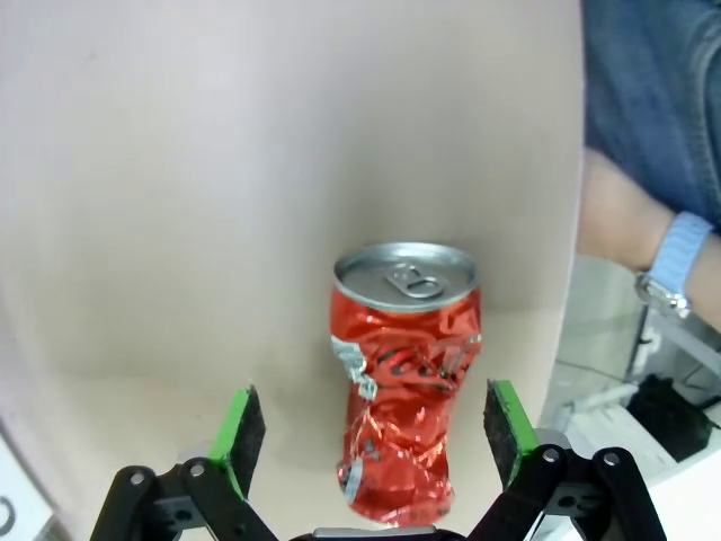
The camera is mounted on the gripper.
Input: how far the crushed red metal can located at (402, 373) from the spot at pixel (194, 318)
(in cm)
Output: The Euclidean distance from the crushed red metal can located at (402, 373) to the spot at pixel (194, 318) measures 8.9 cm.
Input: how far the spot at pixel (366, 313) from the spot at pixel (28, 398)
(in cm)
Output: The Euclidean distance from the spot at pixel (366, 313) to the spot at pixel (28, 398) measures 19.0 cm.
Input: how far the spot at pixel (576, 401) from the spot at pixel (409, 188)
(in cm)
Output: The Euclidean distance from the spot at pixel (576, 401) to the spot at pixel (409, 188) measures 158.2 cm.
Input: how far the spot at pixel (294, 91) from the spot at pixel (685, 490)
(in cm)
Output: The Euclidean distance from the spot at pixel (294, 91) to the spot at pixel (685, 490) measures 52.8 cm.
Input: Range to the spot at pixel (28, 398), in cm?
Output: The camera is separated from the spot at pixel (28, 398) by 15.9 cm.
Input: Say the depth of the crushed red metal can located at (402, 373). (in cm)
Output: From the lens, the crushed red metal can located at (402, 373) is about 13.2 cm away.
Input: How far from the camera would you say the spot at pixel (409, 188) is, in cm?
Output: Seen from the camera, the spot at pixel (409, 188) lies at a depth of 15.6 cm.
